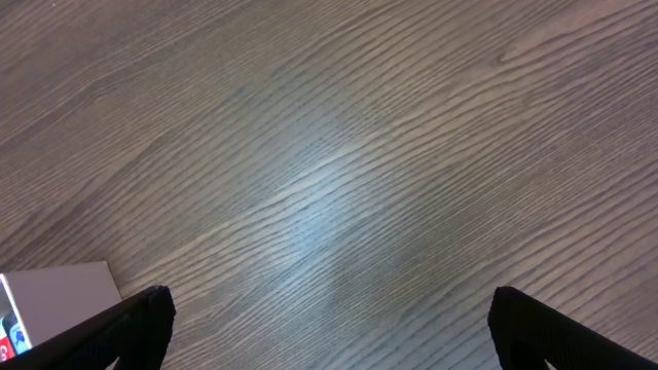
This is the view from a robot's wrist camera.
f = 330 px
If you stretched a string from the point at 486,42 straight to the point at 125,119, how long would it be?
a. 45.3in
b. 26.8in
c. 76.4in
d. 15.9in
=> d.
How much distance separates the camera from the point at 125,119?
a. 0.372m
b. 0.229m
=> a.
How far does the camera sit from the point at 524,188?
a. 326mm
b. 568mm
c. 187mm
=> a.
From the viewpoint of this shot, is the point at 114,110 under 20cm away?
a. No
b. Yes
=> a.
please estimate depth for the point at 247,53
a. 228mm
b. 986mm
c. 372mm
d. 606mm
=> c.
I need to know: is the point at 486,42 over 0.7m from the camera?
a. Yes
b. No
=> b.
